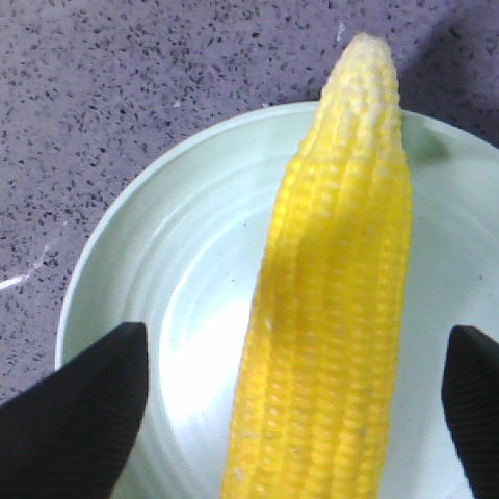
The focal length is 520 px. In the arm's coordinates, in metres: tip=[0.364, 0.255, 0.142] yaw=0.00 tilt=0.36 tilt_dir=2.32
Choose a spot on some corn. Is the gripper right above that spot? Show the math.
Corn: at (319, 352)
Going straight down, the gripper lands at: (317, 337)
Offset right in the image: about 0.001 m
Offset up in the image: about -0.004 m
Image right, in the arm's axes = (cos(yaw), sin(yaw)) = (cos(0.00), sin(0.00)) = (1.000, 0.000)
Image up, in the arm's axes = (-sin(yaw), cos(yaw)) = (0.000, 1.000)
Move = offset right * image right + offset up * image up = 0.001 * (1.000, 0.000) + (-0.004) * (0.000, 1.000) = (0.001, -0.004) m
Target = tip + move = (0.364, 0.255) + (0.001, -0.004) = (0.365, 0.251) m
Length of the move = sqrt(0.001^2 + (-0.004)^2) = 0.004 m
Lined up (within 0.02 m)? 0.004 < 0.02, so yes
